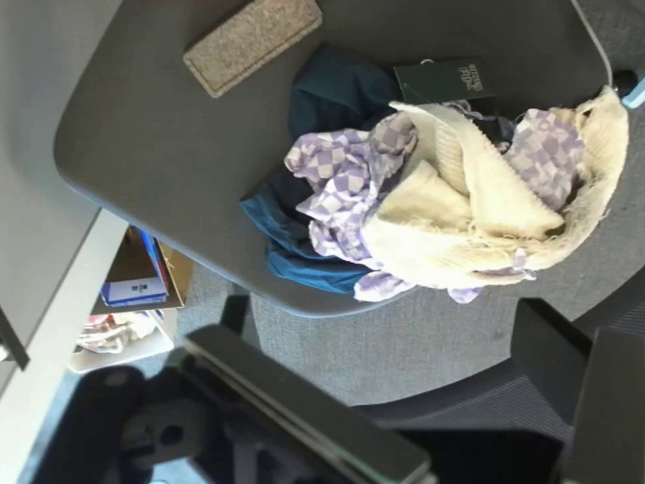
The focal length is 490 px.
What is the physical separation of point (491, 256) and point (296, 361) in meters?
1.627

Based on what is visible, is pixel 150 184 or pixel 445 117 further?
pixel 150 184

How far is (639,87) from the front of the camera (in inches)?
48.90

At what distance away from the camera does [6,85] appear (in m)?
0.607

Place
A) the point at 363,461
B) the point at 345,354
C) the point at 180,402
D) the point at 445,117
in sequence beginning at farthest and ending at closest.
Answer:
the point at 345,354 > the point at 445,117 > the point at 180,402 > the point at 363,461

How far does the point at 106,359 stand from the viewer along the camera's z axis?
163.8 cm

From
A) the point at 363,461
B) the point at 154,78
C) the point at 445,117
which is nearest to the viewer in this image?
the point at 363,461

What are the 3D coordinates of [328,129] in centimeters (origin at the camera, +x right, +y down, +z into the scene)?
(0.6, -11.3, 49.8)

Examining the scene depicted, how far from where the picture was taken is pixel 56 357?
0.686 m

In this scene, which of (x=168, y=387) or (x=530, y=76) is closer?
(x=168, y=387)

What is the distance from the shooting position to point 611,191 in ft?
1.607

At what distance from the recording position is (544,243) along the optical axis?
17.20 inches

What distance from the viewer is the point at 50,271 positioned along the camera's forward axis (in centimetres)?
69.4

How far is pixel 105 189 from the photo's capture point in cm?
53.4

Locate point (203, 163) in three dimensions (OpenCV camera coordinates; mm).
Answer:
(-128, -85, 522)

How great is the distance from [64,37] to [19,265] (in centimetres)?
38.9

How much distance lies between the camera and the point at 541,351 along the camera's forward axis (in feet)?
0.492

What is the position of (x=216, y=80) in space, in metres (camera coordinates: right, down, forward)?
(-0.099, -0.151, 0.454)

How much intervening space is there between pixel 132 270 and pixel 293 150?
100.5 cm

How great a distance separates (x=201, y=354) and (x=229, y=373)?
0.037 feet

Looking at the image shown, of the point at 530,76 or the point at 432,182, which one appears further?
the point at 530,76

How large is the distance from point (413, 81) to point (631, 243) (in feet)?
4.811

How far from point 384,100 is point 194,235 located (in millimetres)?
271
